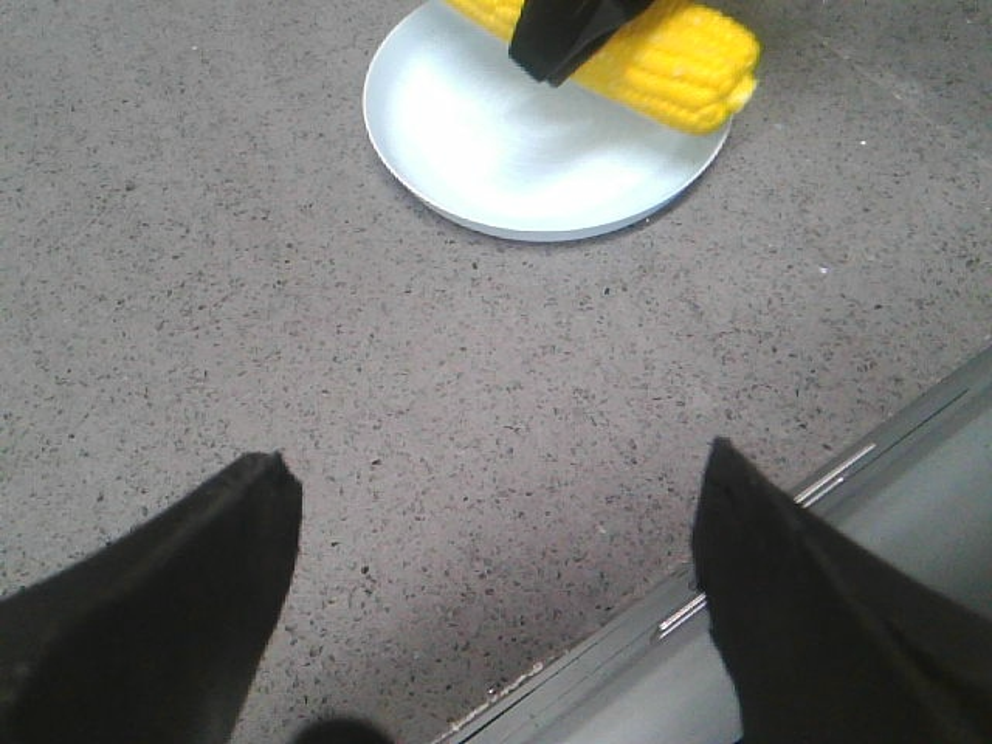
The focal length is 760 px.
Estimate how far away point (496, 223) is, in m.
0.341
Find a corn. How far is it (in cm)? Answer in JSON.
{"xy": [679, 62], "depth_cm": 33.1}
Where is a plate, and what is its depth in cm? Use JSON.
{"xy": [521, 158], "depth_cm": 37.8}
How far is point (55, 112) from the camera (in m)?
0.417
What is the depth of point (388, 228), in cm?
36.5
